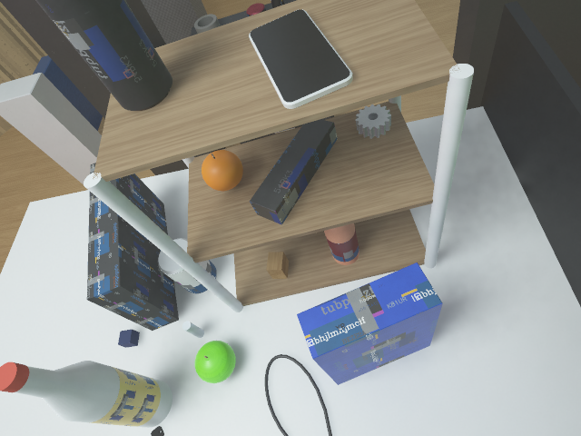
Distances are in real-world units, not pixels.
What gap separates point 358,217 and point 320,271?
22.2 centimetres

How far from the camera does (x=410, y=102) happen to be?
206.7 cm

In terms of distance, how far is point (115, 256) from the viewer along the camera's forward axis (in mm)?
610

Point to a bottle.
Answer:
[343,243]

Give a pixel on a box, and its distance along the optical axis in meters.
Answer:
[372,324], 0.427 meters

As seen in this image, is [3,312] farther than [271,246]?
Yes

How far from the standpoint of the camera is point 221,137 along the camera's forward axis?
0.359 meters

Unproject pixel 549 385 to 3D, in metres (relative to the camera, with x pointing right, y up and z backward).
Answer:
(0.374, -0.242, -0.530)

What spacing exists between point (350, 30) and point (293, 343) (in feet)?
1.638

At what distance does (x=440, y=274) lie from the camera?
651mm

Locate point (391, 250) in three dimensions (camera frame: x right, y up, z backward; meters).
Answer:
(0.190, -0.060, -0.689)

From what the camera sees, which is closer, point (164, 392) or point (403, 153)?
point (403, 153)

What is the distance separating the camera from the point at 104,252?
621 mm

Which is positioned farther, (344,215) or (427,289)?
(344,215)

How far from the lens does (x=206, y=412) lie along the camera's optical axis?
0.627m

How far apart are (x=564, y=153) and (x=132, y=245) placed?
71.8cm

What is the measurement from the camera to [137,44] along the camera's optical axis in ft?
1.194

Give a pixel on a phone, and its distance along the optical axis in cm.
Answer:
(299,59), 38.0 cm

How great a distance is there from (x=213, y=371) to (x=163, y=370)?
0.464 feet

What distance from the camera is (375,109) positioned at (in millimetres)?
579
